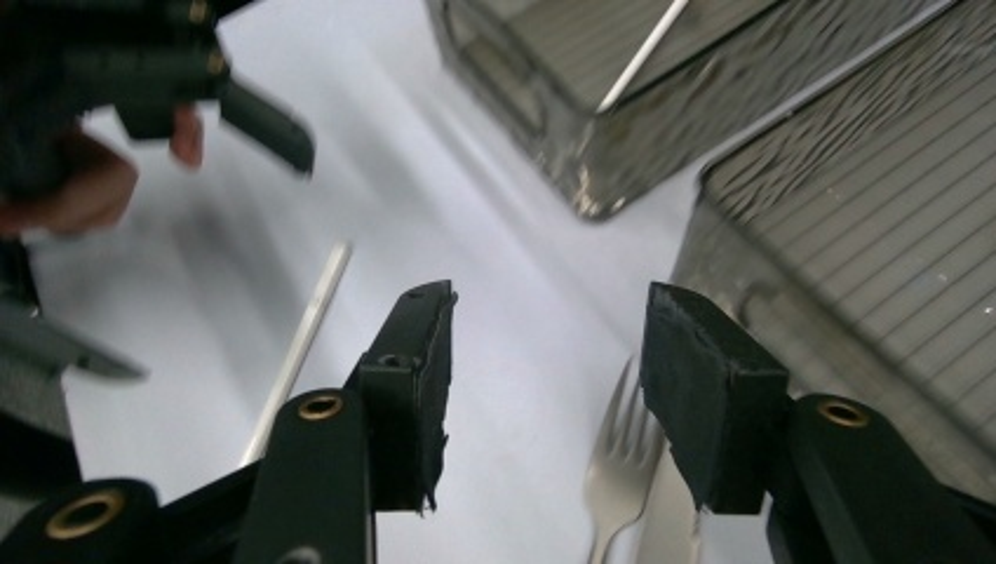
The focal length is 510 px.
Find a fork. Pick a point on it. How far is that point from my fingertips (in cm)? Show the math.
Where the fingertips would meet: pixel (537, 311), depth ≈ 11.2 cm
Fork: pixel (630, 433), depth ≈ 19.9 cm
Forward = object depth - fingertip depth = 19.9 - 11.2 = 8.7 cm
Right of the fingertips ≈ 4.3 cm
Down from the fingertips ≈ 5.3 cm
Distance = sqrt(forward^2 + right^2 + down^2) = sqrt(8.7^2 + 4.3^2 + 5.3^2) = 11.1 cm
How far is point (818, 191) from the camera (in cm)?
23.2
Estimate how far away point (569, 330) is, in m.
0.23
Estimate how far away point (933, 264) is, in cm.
21.0
